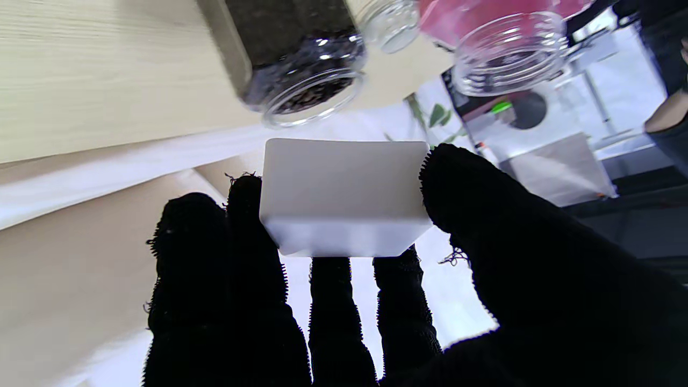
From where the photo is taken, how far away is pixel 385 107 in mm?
983

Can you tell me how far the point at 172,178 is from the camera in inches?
19.49

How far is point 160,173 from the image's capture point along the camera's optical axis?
1.598 feet

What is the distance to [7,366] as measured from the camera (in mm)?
313

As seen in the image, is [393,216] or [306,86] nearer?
[393,216]

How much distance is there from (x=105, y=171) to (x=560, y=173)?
10.774 ft

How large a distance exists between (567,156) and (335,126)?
2.72m

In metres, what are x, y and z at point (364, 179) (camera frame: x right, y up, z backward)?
(0.009, 0.004, -0.098)

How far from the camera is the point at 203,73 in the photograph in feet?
1.26

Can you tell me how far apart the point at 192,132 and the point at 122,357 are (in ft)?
1.19

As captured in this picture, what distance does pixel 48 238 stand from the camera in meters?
0.38

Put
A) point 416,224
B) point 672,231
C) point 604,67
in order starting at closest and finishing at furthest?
point 416,224, point 604,67, point 672,231

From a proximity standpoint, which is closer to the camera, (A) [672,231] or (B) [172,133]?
(B) [172,133]

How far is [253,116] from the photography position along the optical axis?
59.0 cm

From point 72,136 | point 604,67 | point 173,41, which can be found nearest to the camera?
point 173,41

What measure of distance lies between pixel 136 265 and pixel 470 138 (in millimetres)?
1075

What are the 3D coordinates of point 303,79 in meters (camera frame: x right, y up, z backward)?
(-0.026, 0.082, -0.213)

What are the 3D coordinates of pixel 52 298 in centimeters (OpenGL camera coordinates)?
(-35.4, -13.1, -35.7)

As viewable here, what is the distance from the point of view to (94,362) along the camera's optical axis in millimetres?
354

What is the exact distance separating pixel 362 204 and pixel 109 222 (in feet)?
1.55

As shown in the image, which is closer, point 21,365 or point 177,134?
point 21,365

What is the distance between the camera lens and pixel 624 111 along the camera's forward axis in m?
2.39

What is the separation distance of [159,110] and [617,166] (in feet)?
12.39
